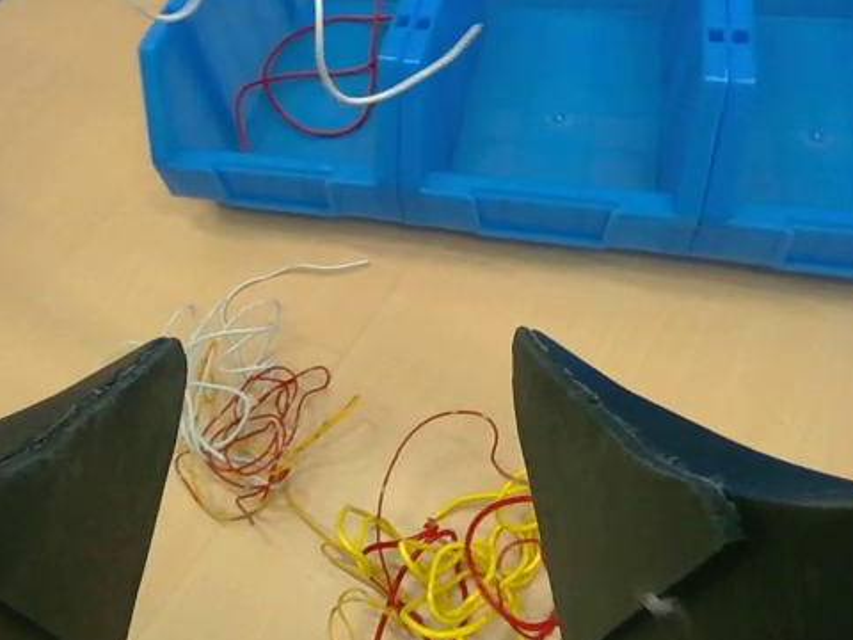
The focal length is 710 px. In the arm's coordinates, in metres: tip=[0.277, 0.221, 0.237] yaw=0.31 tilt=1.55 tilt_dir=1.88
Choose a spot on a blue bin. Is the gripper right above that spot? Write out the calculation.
Blue bin: pixel (567, 130)
Where the gripper would land: (436, 590)
Error right in the image ≈ 0.104 m
Error up in the image ≈ 0.271 m
Image right, in the arm's axes = (cos(yaw), sin(yaw)) = (cos(0.31), sin(0.31)) = (0.952, 0.305)
Image up, in the arm's axes = (-sin(yaw), cos(yaw)) = (-0.305, 0.952)
Move = error right * image right + error up * image up = 0.104 * (0.952, 0.305) + 0.271 * (-0.305, 0.952) = (0.016, 0.290) m
Goal = tip + move = (0.277, 0.221) + (0.016, 0.290) = (0.293, 0.511) m
Distance to move = sqrt(0.016^2 + 0.290^2) = 0.290 m
Lined up (within 0.02 m)? 0.290 >= 0.02, so no
